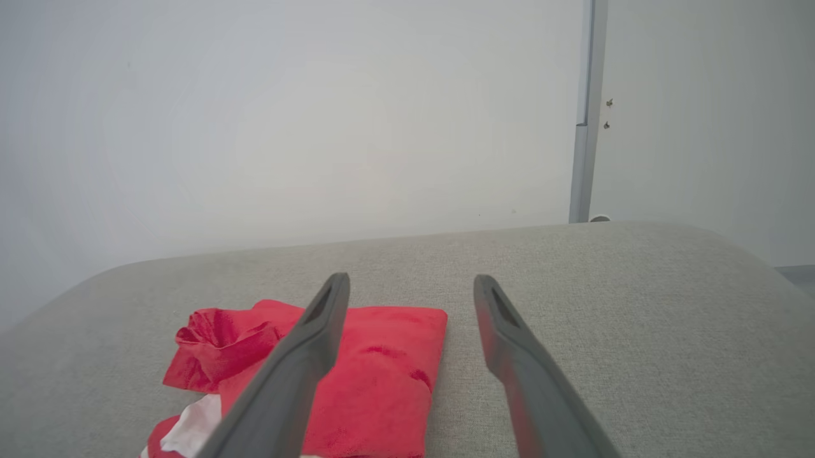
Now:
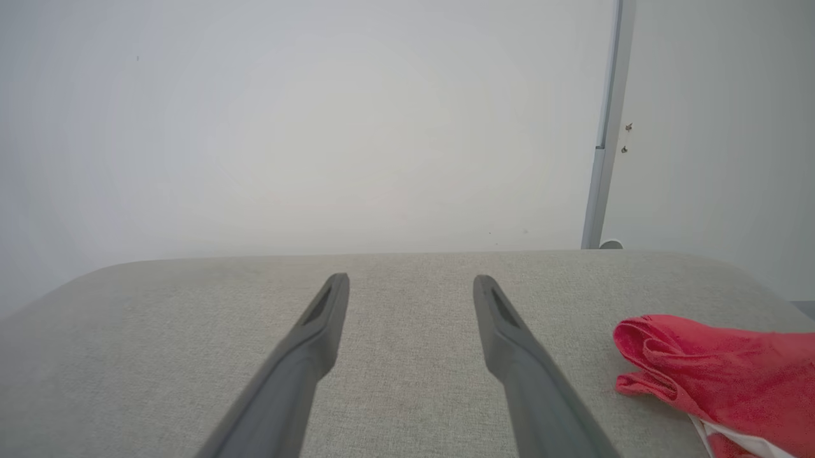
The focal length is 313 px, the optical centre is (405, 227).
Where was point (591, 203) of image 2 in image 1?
[577, 180]
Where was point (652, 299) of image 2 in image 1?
[626, 264]
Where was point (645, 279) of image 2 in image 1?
[621, 247]
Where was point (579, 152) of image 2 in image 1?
[561, 130]
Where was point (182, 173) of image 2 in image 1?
[179, 173]
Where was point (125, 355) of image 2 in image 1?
[136, 343]
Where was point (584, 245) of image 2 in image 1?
[572, 219]
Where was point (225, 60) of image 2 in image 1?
[212, 59]
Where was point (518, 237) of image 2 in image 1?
[507, 217]
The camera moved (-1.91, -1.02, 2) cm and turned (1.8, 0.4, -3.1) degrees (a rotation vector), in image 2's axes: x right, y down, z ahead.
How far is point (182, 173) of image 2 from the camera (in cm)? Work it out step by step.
Same point in image 1: (179, 173)
Lens distortion: small
Corrected for the turn = (179, 173) rotated by (-1.8, -0.4, 3.1) degrees = (180, 171)
Shift in x = 180 − 182 = -2 px, too small to triangulate
Estimated depth ≈ 61.7 cm
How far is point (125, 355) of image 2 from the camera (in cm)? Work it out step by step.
Same point in image 1: (136, 343)
Lens distortion: too large to triangulate
Estimated depth ≈ 31.9 cm
